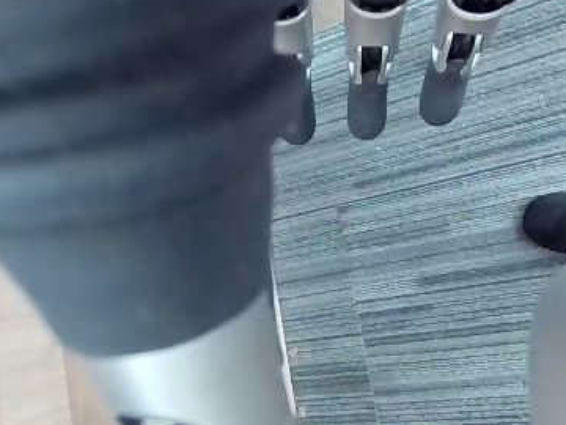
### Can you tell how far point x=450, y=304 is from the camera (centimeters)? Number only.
58.6

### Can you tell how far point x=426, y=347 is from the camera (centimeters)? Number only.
59.7

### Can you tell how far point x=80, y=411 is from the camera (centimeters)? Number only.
74.3

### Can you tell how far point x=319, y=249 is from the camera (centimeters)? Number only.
67.0

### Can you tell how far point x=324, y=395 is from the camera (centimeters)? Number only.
65.6

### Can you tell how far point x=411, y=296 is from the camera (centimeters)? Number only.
60.9

